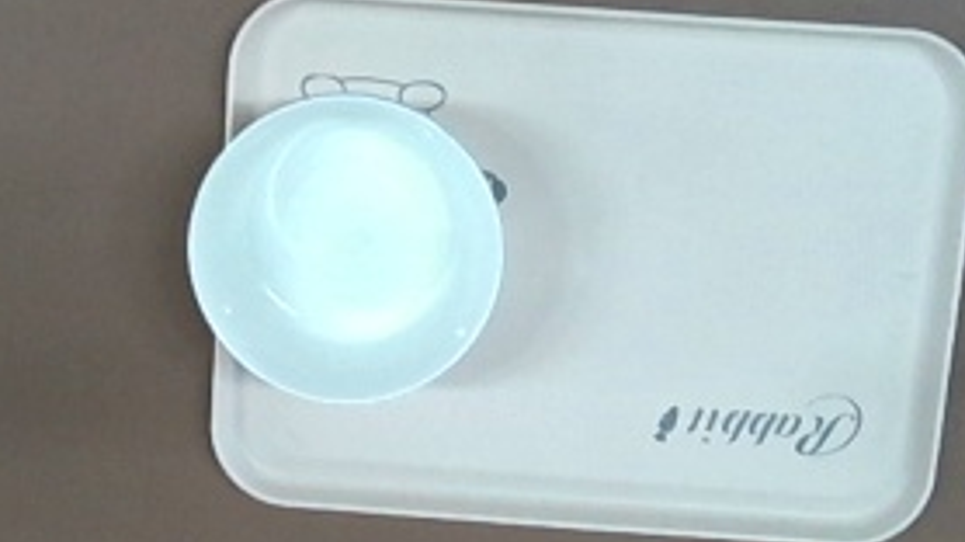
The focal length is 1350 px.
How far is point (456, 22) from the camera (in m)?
0.549
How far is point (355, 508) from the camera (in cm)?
58.1
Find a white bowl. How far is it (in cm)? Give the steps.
Position in the image: (341, 248)
Opposite edges: (189, 248), (501, 248)
Span in the image = 501 - 189 = 312 px
Physical span ≈ 12.0 cm
Depth = focal length · physical span / span in the image = 1350 · 12.0 / 312 = 51.9 cm
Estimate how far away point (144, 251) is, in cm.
56.9
